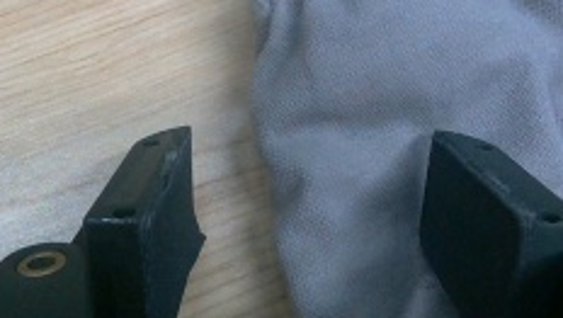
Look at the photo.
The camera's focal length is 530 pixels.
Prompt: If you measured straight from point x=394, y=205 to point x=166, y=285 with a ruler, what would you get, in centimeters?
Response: 4.5

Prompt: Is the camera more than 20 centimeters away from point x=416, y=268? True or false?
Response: false

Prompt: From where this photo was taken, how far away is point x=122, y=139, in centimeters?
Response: 11.5

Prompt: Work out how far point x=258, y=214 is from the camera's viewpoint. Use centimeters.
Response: 10.5

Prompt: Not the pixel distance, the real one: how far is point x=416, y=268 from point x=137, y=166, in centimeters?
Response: 5.2

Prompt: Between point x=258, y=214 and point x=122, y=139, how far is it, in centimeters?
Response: 3.6

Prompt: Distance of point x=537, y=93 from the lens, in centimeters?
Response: 11.7

